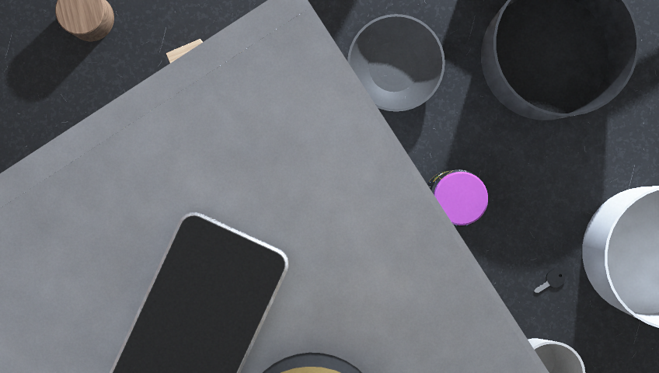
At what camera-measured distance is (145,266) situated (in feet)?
1.66

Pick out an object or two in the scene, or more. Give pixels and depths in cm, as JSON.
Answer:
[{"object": "jar", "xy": [460, 196], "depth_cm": 96.9}]

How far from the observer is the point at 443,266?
0.51 metres

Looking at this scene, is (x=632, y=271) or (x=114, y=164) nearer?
(x=114, y=164)

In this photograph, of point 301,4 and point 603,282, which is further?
point 603,282

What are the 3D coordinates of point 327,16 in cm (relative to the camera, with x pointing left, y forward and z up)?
(0.2, 106.6, 21.7)

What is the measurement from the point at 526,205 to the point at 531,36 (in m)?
0.22

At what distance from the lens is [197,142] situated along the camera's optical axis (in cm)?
50.7

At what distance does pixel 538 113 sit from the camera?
3.257 feet

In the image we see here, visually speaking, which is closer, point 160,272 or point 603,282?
point 160,272

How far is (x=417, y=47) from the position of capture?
1.06 metres

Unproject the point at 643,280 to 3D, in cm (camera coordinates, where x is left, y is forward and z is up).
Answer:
(-40.0, 106.3, -11.9)

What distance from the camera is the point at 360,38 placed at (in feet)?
3.40

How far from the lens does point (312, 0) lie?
1.07 meters

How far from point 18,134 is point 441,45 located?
21.58 inches

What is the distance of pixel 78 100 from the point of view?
106.7 cm

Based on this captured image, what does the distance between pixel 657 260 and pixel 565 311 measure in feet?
0.44

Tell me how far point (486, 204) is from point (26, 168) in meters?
0.59
